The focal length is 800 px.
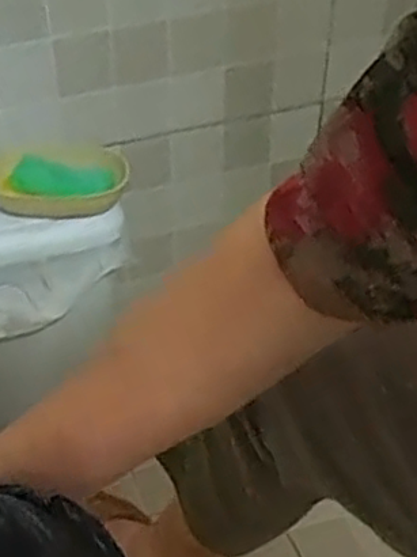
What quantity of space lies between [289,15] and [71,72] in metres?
0.31

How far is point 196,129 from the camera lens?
115.7 cm

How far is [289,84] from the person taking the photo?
119.0cm

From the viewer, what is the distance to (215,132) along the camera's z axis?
1.17 m

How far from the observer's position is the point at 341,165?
1.152ft

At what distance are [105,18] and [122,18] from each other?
0.88 inches

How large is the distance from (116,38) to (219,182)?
0.860ft

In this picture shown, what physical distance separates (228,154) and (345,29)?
0.737ft

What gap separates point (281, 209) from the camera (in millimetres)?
390

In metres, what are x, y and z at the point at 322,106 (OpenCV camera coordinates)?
(0.158, -0.239, 1.224)

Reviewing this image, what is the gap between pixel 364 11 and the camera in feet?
3.92

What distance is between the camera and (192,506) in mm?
759

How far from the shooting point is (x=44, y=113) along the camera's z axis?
103.4 cm

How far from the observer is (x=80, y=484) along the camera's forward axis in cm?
40.6

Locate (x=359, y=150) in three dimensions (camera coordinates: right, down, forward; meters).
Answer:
(0.059, -0.050, 0.343)

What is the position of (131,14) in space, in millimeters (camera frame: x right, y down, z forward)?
(-99, -318, 1038)
